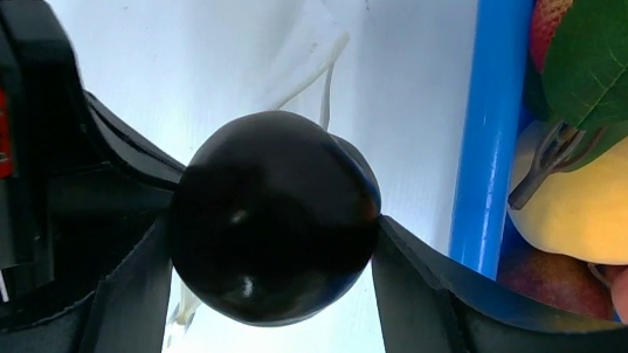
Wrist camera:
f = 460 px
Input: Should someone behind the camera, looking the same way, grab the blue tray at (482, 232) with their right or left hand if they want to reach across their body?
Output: left
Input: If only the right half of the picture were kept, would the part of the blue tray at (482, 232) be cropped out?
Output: no
